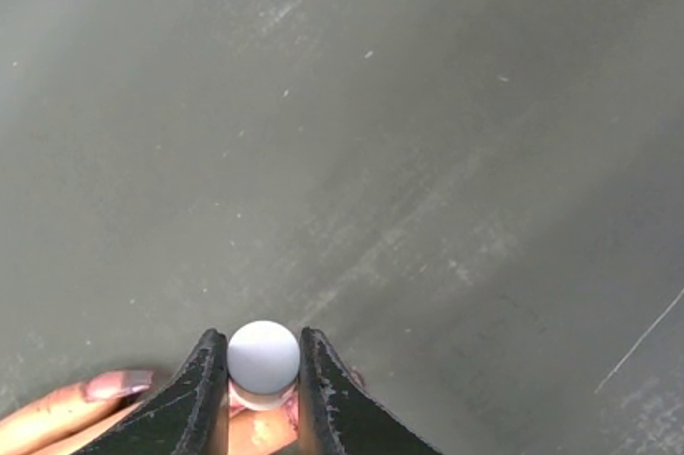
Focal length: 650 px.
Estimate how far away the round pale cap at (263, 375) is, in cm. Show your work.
Real span ≈ 1.7 cm
Edge pixels: (263, 321), (263, 406)
Span in the image = 406 − 321 = 85 px
Depth = focal length × real span ÷ span in the image = 650 × 1.7 ÷ 85 = 13.0 cm
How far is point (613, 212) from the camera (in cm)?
16.6
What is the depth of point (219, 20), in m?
0.21
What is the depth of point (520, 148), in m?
0.17
